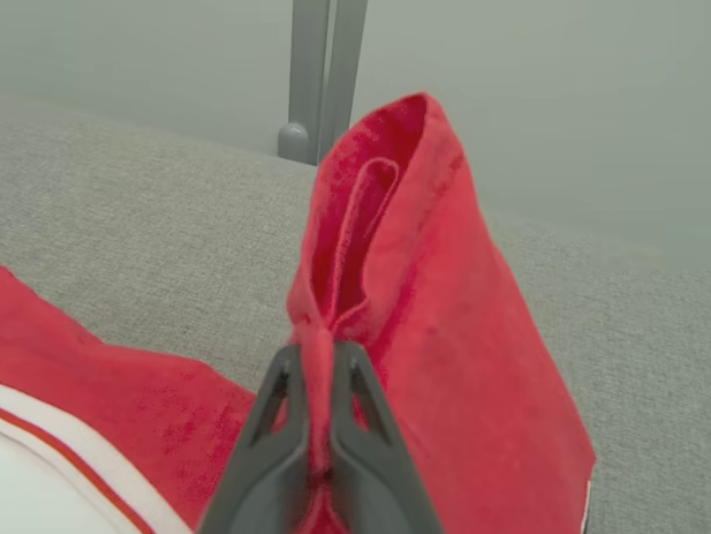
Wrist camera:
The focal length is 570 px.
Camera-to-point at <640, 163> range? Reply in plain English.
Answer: The point at <640, 163> lies at roughly 63.3 centimeters from the camera.
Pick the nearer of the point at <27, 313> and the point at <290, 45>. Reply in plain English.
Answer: Looking at the point at <27, 313> and the point at <290, 45>, the camera sits closer to the point at <27, 313>.
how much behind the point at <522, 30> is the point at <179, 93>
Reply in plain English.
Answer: Compared with the point at <522, 30>, the point at <179, 93> is farther from the lens by 13.2 centimeters.
